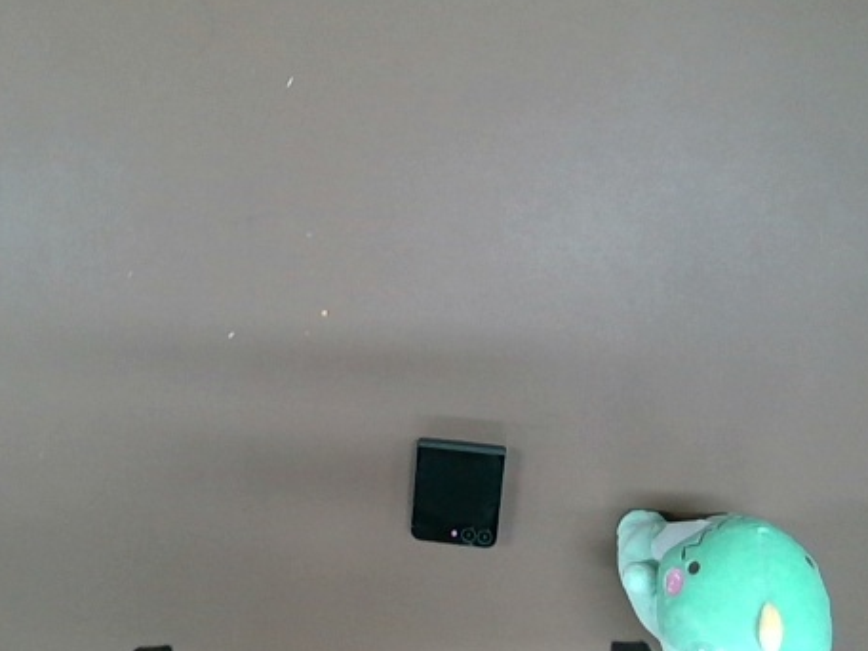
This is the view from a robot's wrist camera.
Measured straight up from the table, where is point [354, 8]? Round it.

Approx. 0 cm.

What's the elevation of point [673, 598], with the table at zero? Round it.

Approx. 15 cm.

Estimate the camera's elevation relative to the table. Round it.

Approx. 59 cm.

